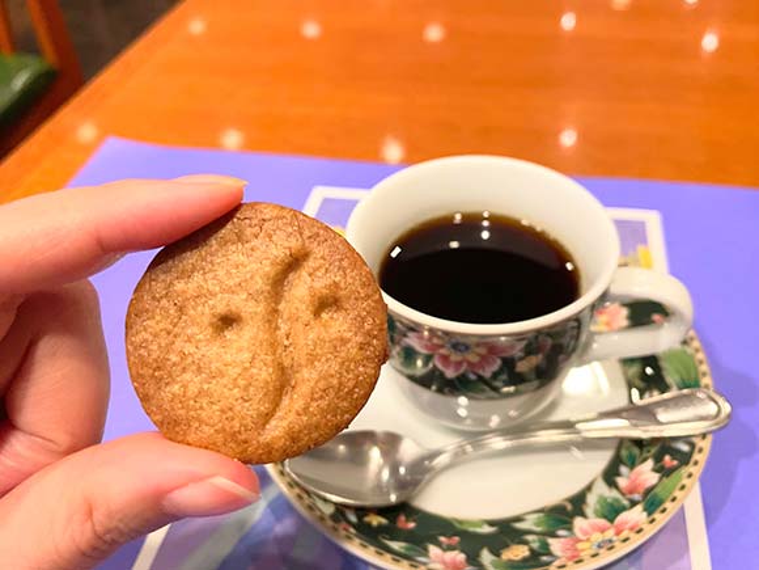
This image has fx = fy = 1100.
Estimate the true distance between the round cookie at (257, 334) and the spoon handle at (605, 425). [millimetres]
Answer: 113
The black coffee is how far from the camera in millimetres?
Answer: 339
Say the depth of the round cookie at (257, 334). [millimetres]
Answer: 246
